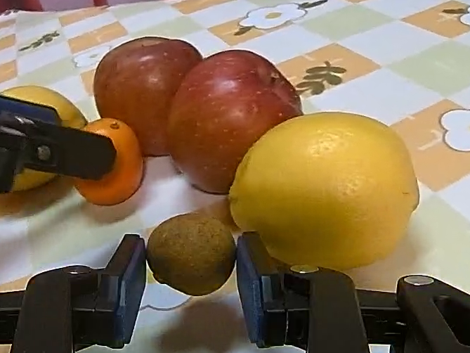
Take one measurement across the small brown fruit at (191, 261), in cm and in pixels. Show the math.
Physical span: about 2.4 cm
Edge pixels: (191, 212), (191, 297)
Apparent span = 297 - 212 = 85 px
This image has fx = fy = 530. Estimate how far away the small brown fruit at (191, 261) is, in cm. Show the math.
Depth = focal length * physical span / apparent span = 530 * 2.4 / 85 = 15.0 cm
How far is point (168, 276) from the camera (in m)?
0.139
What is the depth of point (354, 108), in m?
0.271
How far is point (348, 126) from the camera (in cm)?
16.6
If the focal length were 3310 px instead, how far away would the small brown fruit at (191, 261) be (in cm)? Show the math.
Depth = focal length * physical span / apparent span = 3310 * 2.4 / 85 = 93.5 cm
